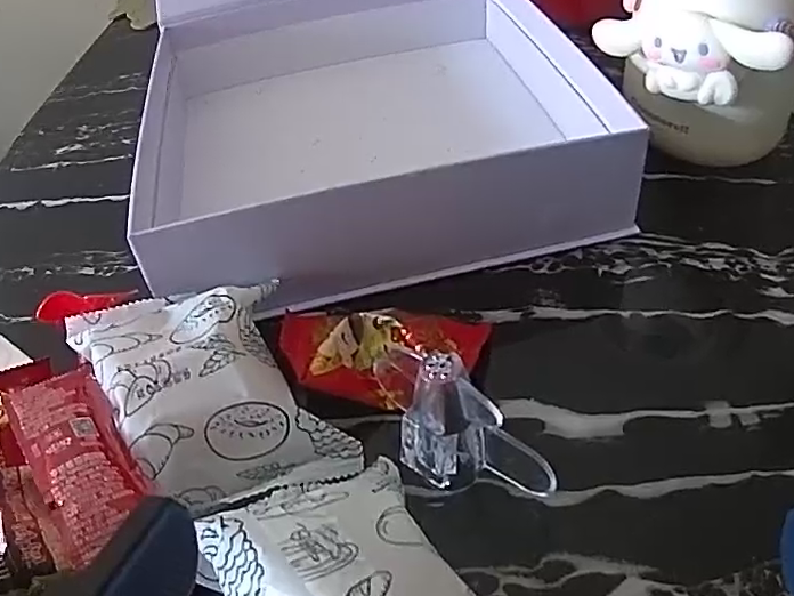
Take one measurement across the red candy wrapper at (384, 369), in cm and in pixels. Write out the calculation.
True span: about 3.6 cm
Edges: (384, 312), (384, 409)
Apparent span = 409 - 312 = 97 px
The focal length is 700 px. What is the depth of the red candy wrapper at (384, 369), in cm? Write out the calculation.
Distance = focal length * true span / apparent span = 700 * 3.6 / 97 = 26.0 cm
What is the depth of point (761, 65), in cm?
28.6
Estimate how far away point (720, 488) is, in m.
0.238
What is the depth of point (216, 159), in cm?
37.6
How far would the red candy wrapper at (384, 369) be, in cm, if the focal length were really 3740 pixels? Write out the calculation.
Distance = focal length * true span / apparent span = 3740 * 3.6 / 97 = 138.8 cm
